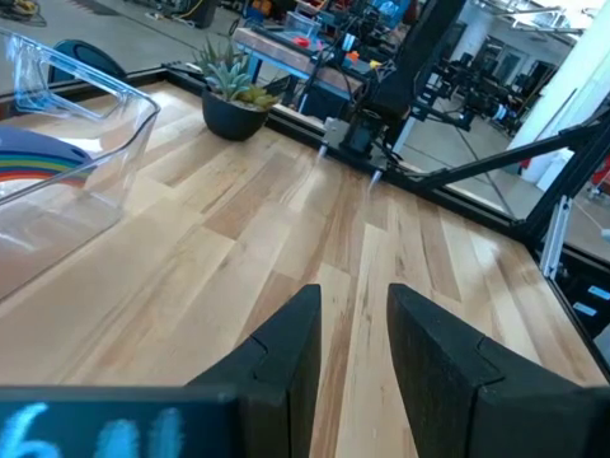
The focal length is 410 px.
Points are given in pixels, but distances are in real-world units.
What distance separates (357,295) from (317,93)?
1566mm

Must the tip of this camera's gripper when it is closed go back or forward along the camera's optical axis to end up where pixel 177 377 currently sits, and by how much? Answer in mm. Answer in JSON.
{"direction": "forward", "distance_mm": 158}

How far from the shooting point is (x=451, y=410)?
68 mm

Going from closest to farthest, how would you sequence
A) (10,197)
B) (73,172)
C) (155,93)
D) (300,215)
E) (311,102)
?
(10,197)
(73,172)
(300,215)
(155,93)
(311,102)

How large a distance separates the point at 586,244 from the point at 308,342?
99.9cm

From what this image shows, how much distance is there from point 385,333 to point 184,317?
18.2 cm

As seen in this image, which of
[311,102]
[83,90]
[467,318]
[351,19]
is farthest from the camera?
[351,19]

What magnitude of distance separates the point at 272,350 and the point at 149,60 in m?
4.00

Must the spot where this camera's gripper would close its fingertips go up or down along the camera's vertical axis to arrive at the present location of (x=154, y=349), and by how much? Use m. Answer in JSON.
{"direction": "down", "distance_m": 0.060}

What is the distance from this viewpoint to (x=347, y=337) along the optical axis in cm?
35.9

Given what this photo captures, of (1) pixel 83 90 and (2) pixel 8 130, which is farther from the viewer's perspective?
(1) pixel 83 90

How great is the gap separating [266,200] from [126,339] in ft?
0.89

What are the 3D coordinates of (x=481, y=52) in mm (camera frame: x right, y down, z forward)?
(1695, -1694, 3886)

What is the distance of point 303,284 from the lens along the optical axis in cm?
40.0

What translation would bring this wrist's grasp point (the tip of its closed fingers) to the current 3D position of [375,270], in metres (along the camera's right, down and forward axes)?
(0.067, 0.028, 0.364)

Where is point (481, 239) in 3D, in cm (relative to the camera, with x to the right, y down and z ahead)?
(30.5, 1.9, 70.0)

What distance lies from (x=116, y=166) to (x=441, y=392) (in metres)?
0.34

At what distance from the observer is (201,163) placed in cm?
53.2

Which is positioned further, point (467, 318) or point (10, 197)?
point (467, 318)

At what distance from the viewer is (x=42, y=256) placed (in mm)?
309

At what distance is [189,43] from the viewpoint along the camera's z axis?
4595 millimetres

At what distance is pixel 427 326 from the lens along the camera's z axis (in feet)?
0.26

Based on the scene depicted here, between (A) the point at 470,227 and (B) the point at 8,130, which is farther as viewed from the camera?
(A) the point at 470,227

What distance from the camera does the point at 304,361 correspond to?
70mm

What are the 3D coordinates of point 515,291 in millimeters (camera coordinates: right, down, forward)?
(299, 89, 570)

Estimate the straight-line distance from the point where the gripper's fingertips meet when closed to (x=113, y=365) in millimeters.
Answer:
210

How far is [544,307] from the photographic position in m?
0.57
